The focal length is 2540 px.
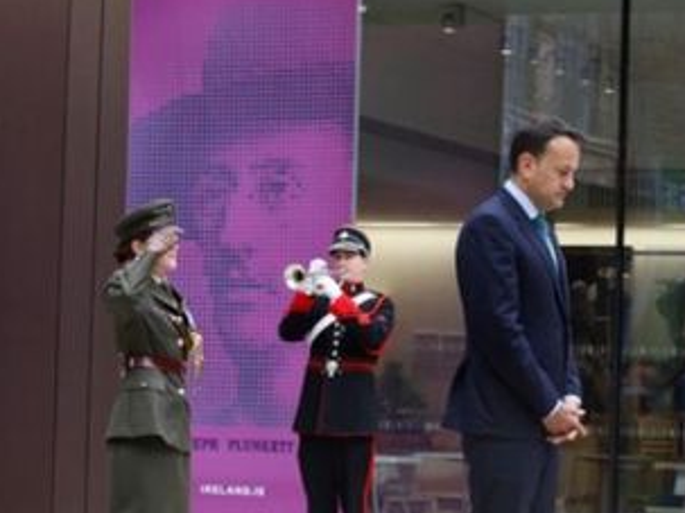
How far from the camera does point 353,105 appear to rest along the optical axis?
15618 millimetres

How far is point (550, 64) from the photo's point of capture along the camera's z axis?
16628 mm

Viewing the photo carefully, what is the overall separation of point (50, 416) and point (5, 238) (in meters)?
1.30

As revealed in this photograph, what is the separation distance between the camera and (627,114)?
16325 mm

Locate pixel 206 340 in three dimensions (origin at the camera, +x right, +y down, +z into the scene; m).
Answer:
(-0.85, 0.52, 15.89)

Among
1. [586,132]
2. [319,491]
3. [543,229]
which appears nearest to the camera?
[543,229]

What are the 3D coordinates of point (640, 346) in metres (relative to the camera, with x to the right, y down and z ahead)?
(1.90, 0.58, 16.19)

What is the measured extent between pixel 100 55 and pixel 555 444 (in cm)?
920

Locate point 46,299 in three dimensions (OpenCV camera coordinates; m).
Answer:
(-2.03, 0.29, 17.39)

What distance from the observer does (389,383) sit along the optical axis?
16785 millimetres

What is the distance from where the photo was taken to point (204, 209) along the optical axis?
1595 centimetres

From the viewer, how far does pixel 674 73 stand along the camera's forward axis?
16.3 meters

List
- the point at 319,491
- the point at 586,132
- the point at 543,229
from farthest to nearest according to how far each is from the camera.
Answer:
the point at 586,132 → the point at 319,491 → the point at 543,229

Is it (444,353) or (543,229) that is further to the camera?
(444,353)

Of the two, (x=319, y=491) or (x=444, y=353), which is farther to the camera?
(x=444, y=353)

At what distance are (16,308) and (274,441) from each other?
2735 mm

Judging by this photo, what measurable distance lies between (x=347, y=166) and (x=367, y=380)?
2140 millimetres

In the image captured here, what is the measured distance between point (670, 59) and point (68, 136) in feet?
13.6

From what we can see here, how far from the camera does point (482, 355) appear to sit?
851 cm

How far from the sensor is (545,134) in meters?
8.66

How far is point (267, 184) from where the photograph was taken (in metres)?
15.8

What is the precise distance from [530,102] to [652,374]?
1.95 meters

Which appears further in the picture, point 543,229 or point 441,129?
point 441,129
